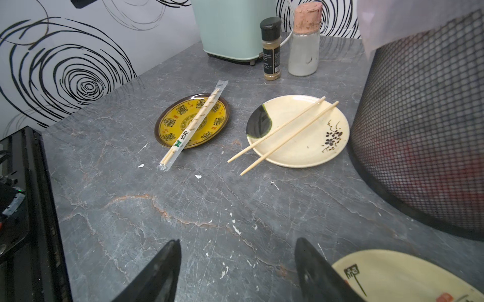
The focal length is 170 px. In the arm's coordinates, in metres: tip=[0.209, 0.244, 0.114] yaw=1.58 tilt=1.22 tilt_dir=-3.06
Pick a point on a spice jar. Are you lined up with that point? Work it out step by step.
Spice jar: at (271, 23)
Where the gripper would land if it went straight down: (258, 279)
Error right in the image: about 0.065 m
Error up in the image: about 0.346 m
Image right, in the arm's axes = (cos(yaw), sin(yaw)) = (cos(1.58), sin(1.58)) = (-0.009, 1.000)
Image up, in the arm's axes = (-sin(yaw), cos(yaw)) = (-1.000, -0.009)
Move = error right * image right + error up * image up = 0.065 * (-0.009, 1.000) + 0.346 * (-1.000, -0.009) = (-0.347, 0.062) m
New position = tip + move = (0.209, 0.244) + (-0.347, 0.062) = (-0.138, 0.306) m
Distance to move = sqrt((-0.347)^2 + 0.062^2) = 0.352 m
Lined up (within 0.02 m)? 0.352 >= 0.02, so no
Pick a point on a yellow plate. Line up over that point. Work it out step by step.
Yellow plate: at (177, 116)
Where the gripper would land if it went straight down: (258, 279)
Error right in the image: about -0.152 m
Error up in the image: about 0.271 m
Image right, in the arm's axes = (cos(yaw), sin(yaw)) = (cos(1.58), sin(1.58)) = (-0.009, 1.000)
Image up, in the arm's axes = (-sin(yaw), cos(yaw)) = (-1.000, -0.009)
Move = error right * image right + error up * image up = -0.152 * (-0.009, 1.000) + 0.271 * (-1.000, -0.009) = (-0.270, -0.154) m
New position = tip + move = (0.209, 0.244) + (-0.270, -0.154) = (-0.061, 0.090) m
Distance to move = sqrt((-0.270)^2 + (-0.154)^2) = 0.311 m
Lined up before moving (within 0.02 m)? 0.311 >= 0.02, so no
